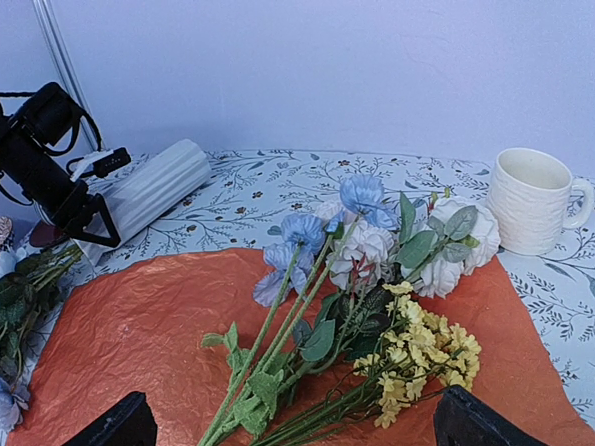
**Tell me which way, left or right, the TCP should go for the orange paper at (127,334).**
Left

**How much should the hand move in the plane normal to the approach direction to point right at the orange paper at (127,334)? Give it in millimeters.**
167 millimeters to the left / 134 millimeters down

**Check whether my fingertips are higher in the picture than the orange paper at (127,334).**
No

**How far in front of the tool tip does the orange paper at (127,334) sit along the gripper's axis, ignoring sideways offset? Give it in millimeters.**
Around 179 millimeters

